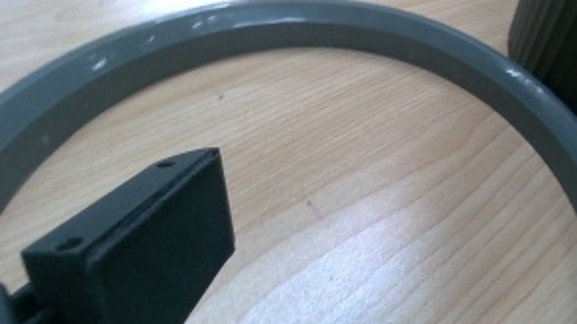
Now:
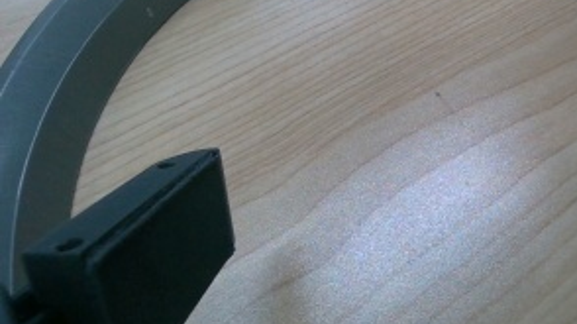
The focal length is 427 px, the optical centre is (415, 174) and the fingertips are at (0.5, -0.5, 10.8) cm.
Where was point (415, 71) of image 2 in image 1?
[290, 184]
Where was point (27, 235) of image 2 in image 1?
out of view
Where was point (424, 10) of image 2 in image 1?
[301, 130]
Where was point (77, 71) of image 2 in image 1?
out of view
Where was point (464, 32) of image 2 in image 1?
[333, 148]
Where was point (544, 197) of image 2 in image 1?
[393, 285]
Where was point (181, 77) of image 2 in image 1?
[74, 197]
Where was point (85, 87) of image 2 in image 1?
out of view
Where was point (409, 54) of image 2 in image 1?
[286, 168]
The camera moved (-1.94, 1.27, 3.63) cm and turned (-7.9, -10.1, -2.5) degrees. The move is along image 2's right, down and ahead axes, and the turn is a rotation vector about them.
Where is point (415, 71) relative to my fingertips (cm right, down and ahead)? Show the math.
Match in image 1: (290, 184)
Lens distortion: small
Corrected for the turn = (290, 184) rotated by (7.9, 10.1, 2.5) degrees = (369, 122)
Disparity in y = 122 - 71 = 51 px
Pixels from centre = 122 - 174 = -52 px
Depth = (focal length * move down - pixels from centre * move ahead) / disparity = (427 * 1.27 - (-52) * 3.63) / 51 = (542.29 - (-188.76)) / 51 = 731.05 / 51 = 14.3 cm
Right of the camera = (x - centre x) * depth / focal length = (415 - 415) * 14.3 / 427 = 0.0 cm
Down from the camera = (y - centre y) * depth / focal length = (71 - 174) * 14.3 / 427 = -3.4 cm
Offset = (right, down, depth) - fingertips = (0.0, -3.4, 14.3) - (0.5, -0.5, 10.8) = (-0.5, -2.9, 3.5) cm
Between the fingers? no
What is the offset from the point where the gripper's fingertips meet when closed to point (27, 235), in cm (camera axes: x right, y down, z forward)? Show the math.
Match in image 1: out of view, so can't triangulate
Depth ≈ 10.5 cm
Right of the camera ≈ -9.7 cm
Down from the camera ≈ 1.5 cm
Offset = (right, down, depth) - fingertips = (-9.7, 1.5, 10.5) - (0.5, -0.5, 10.8) = (-10.2, 2.0, -0.3) cm
Between the fingers? no
